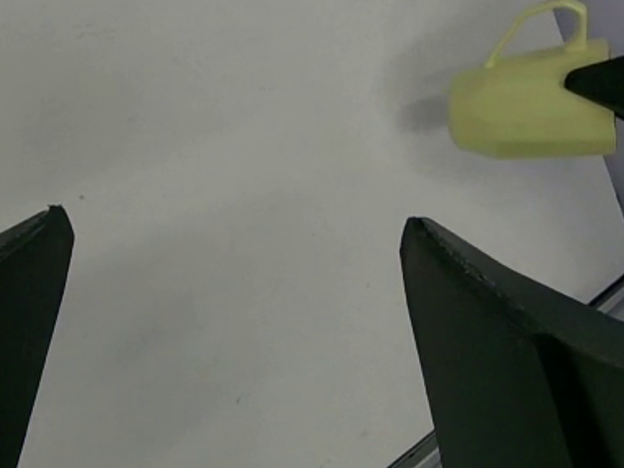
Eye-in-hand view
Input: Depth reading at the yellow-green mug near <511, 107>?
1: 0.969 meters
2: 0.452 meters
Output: 2: 0.452 meters
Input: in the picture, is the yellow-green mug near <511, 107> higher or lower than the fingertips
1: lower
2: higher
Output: 2: higher
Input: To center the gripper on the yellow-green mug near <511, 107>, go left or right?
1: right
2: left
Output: 1: right
